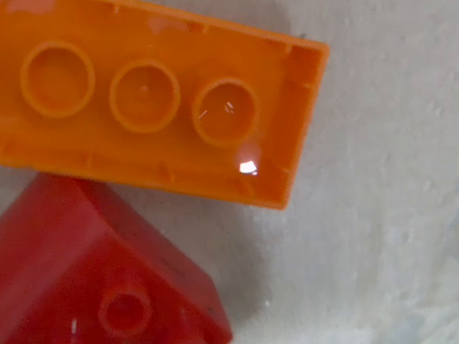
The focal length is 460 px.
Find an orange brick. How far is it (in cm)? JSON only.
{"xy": [114, 89], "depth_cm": 8.1}
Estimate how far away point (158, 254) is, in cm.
9.2
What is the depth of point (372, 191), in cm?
10.8
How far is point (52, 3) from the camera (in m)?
0.081
